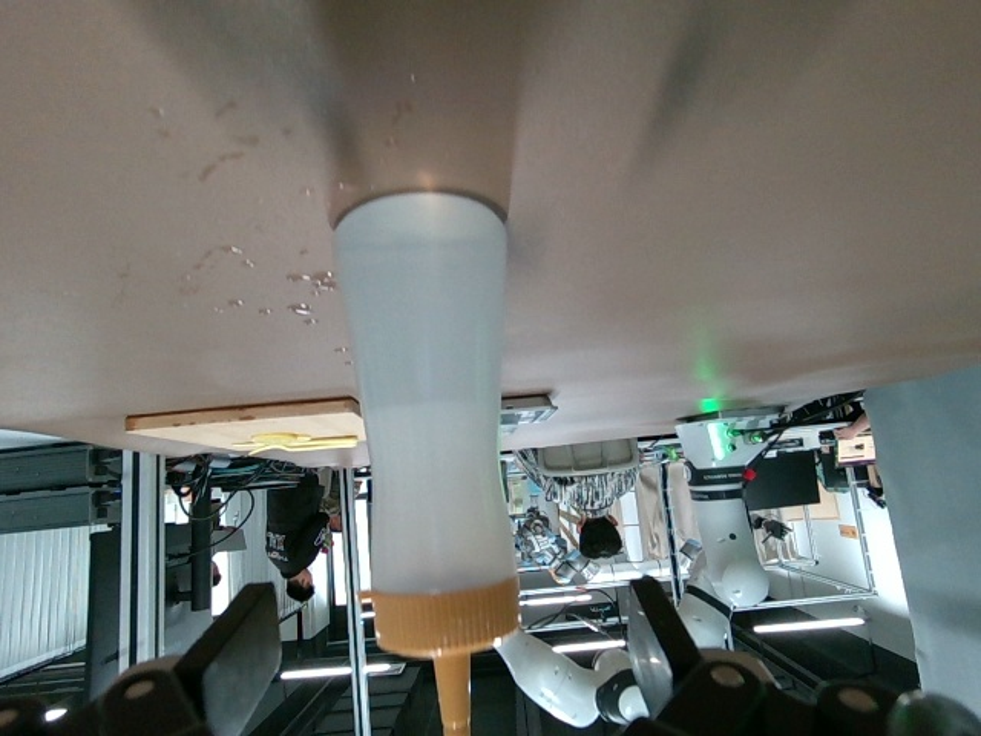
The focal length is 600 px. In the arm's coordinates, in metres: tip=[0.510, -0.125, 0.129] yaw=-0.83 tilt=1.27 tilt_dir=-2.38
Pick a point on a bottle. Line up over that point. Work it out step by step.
Bottle: pixel (426, 414)
Where the gripper would land: (427, 144)
Error right in the image ≈ -0.009 m
Error up in the image ≈ -0.038 m
Image right, in the arm's axes = (cos(yaw), sin(yaw)) = (cos(-0.83), sin(-0.83)) = (0.675, -0.738)
Image up, in the arm's axes = (-sin(yaw), cos(yaw)) = (0.738, 0.675)
Move = error right * image right + error up * image up = -0.009 * (0.675, -0.738) + (-0.038) * (0.738, 0.675) = (-0.034, -0.019) m
Target = tip + move = (0.510, -0.125) + (-0.034, -0.019) = (0.476, -0.144) m
Length of the move = sqrt((-0.034)^2 + (-0.019)^2) = 0.039 m
Lined up before the move (within 0.02 m)? 0.039 >= 0.02, so no
